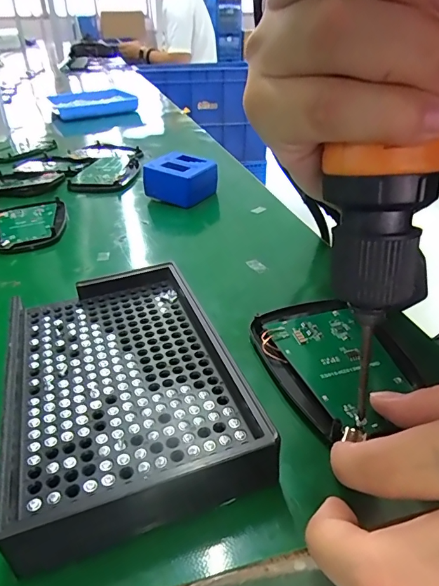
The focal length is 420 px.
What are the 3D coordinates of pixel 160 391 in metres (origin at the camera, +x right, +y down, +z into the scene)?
(-0.024, 0.041, 0.173)

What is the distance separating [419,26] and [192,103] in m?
1.781

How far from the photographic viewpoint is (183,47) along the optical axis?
2201 mm

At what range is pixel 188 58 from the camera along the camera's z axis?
7.075ft

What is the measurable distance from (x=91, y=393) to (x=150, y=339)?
0.040 metres

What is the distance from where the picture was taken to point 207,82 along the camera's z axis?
173.6 centimetres

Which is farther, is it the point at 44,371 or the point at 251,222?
the point at 251,222

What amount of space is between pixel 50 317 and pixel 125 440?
9.7cm

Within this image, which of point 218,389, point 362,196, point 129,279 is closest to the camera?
point 362,196

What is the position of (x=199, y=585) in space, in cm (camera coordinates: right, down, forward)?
(-0.6, 8.8, 12.6)

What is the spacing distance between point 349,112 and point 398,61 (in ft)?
0.048

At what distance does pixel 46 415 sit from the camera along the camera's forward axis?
165 mm

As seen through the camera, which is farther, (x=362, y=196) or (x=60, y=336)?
(x=60, y=336)

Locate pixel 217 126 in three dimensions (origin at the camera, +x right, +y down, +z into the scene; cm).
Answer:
(-0.9, -69.2, 177.2)

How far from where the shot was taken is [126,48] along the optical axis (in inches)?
91.81

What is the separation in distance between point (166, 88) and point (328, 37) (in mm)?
1732

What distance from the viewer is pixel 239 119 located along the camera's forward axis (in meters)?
1.777

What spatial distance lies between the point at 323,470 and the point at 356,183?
0.326 ft

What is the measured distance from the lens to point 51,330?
0.212 metres

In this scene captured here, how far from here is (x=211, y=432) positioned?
155 mm

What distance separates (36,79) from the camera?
5.928 ft

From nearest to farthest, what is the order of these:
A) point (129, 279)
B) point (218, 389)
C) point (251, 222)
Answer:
point (218, 389), point (129, 279), point (251, 222)
